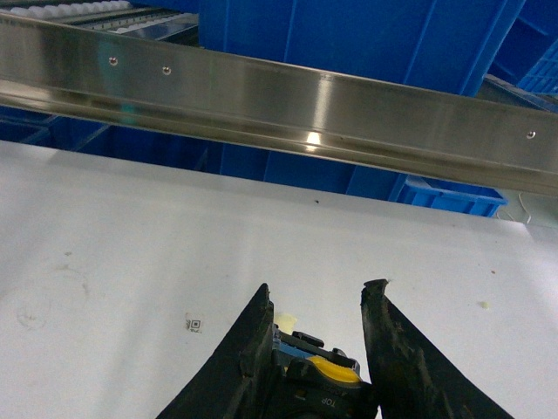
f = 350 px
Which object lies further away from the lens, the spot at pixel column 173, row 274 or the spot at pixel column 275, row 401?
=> the spot at pixel column 173, row 274
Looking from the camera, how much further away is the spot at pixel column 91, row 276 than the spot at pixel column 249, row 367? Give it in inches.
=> 11.3 inches
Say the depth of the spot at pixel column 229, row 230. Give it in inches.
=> 16.8 inches
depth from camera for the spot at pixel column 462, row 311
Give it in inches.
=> 15.7 inches
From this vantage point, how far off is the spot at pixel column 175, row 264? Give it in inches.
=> 14.9 inches
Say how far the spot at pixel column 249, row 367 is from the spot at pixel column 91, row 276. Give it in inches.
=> 13.6 inches
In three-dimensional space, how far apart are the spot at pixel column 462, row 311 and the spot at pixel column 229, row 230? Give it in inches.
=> 11.3 inches
